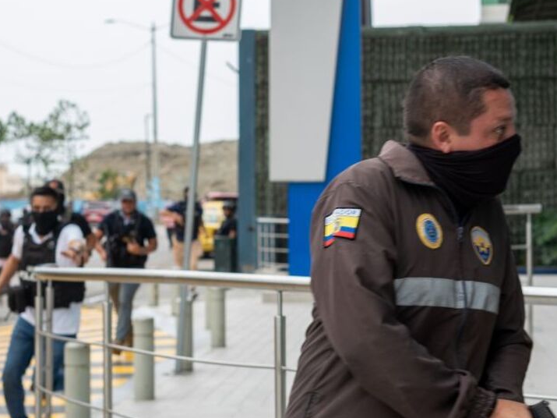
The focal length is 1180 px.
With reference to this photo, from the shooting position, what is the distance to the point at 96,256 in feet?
135

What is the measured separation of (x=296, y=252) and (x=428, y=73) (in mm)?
6363

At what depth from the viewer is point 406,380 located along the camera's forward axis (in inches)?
96.4

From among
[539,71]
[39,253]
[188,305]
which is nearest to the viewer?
[39,253]

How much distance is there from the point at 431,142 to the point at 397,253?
0.29 m

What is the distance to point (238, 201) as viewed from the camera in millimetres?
25531

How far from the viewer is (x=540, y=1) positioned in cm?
3248

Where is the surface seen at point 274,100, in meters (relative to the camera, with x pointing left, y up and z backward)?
(0.03, 0.85, -9.31)

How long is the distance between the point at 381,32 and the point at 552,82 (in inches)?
140

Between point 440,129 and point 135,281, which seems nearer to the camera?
point 440,129

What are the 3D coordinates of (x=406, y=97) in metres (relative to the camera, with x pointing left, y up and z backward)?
(-0.30, 0.26, -2.79)

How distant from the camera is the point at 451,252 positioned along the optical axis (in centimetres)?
263

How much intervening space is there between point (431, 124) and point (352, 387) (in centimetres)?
62

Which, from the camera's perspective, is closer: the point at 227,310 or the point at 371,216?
the point at 371,216

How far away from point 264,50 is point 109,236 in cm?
1227

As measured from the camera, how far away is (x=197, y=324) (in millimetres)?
15465

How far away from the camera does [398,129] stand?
23542 mm

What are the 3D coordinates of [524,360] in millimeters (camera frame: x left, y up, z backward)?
(-584, -360, -2825)

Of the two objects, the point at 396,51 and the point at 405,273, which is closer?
the point at 405,273

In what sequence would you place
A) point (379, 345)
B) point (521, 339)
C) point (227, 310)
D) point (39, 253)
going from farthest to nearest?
point (227, 310)
point (39, 253)
point (521, 339)
point (379, 345)

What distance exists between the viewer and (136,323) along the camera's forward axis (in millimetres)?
9336

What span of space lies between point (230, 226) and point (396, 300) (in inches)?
879

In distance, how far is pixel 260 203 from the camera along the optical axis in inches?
978
